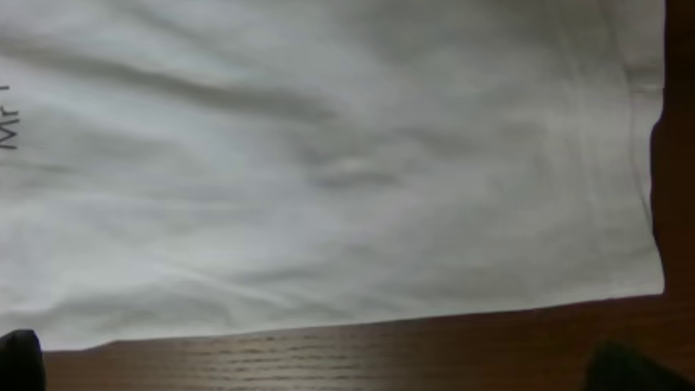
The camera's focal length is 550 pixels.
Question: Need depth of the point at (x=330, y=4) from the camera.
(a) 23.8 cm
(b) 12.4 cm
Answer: (a)

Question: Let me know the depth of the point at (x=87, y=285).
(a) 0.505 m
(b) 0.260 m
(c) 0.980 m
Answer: (b)

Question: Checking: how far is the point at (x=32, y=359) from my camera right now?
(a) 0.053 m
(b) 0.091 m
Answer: (b)

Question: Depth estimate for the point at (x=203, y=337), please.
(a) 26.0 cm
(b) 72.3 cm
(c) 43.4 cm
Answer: (a)

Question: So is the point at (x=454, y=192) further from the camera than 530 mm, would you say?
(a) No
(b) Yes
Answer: (a)

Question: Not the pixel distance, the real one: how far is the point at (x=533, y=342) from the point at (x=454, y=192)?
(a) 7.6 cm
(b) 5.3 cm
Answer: (a)

